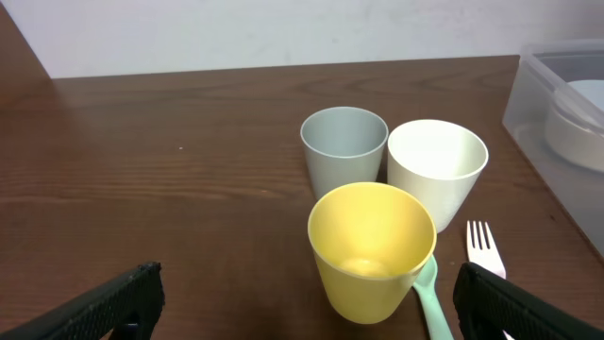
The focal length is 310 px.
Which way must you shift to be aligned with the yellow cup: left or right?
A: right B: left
A
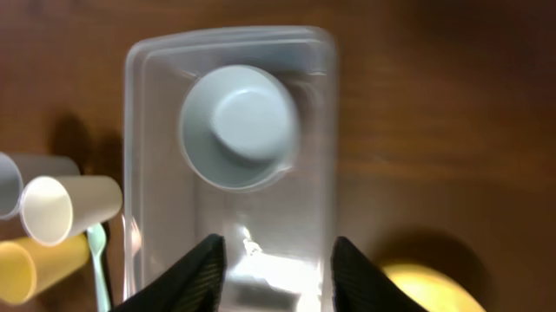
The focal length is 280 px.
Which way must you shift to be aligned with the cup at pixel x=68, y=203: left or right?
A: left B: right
A
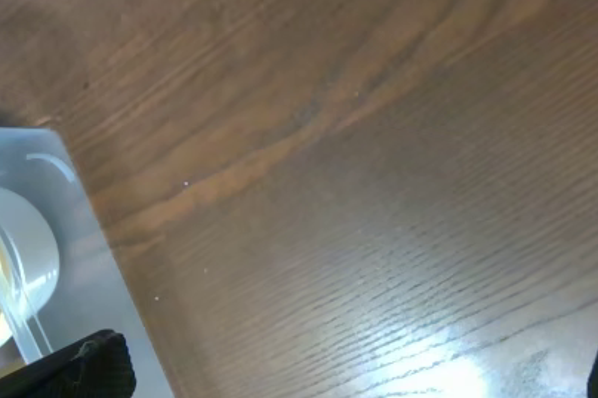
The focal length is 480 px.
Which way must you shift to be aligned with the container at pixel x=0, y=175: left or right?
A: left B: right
A
